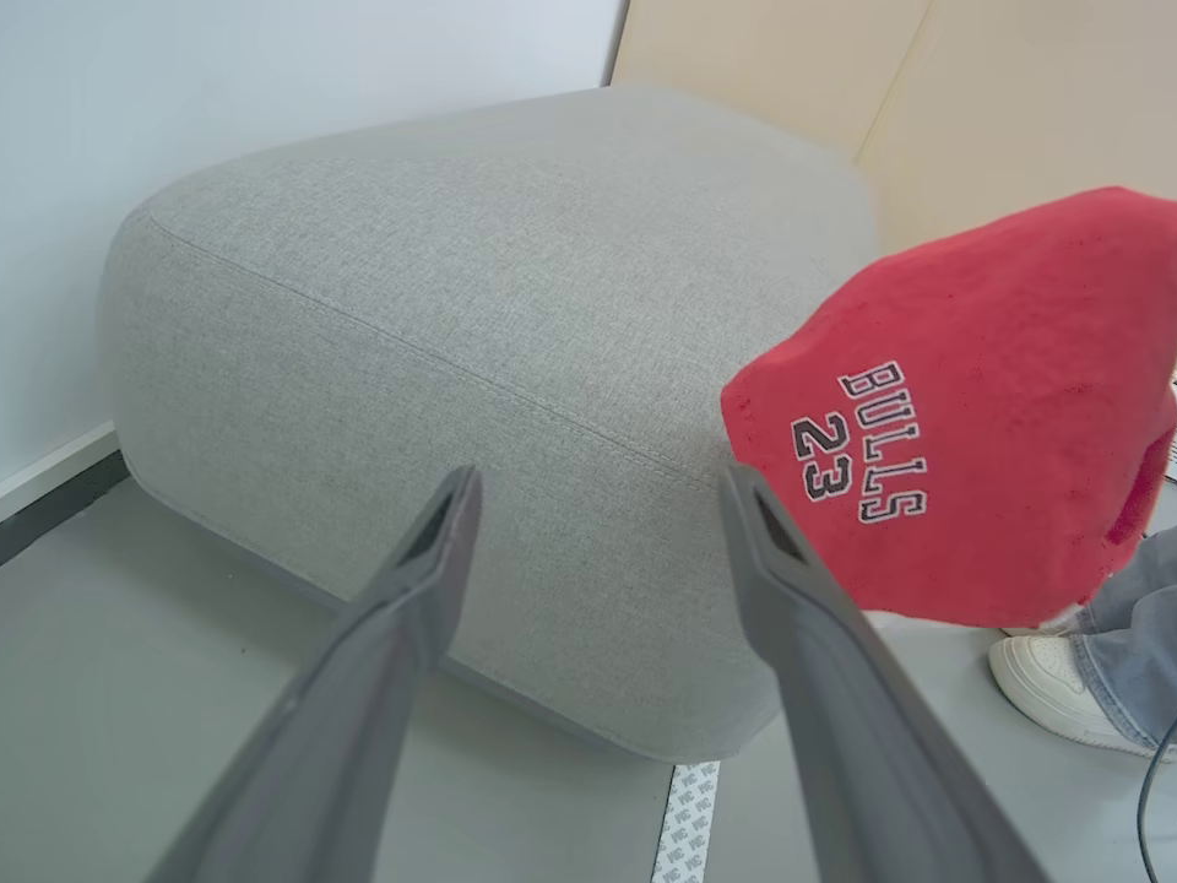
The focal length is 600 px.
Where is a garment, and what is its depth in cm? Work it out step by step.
Pixel: (974, 404)
Edges: (910, 616), (984, 226)
Span in pixels = sqrt((984 - 910)**2 + (616 - 226)**2) = 397 px
Real span ~ 15.2 cm
Depth = focal length * real span / span in pixels = 600 * 15.2 / 397 = 23.0 cm
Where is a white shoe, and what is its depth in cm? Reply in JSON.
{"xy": [1059, 686], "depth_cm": 65.2}
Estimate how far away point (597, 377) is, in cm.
36.2
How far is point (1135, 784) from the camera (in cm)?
64.8
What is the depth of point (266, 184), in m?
0.407
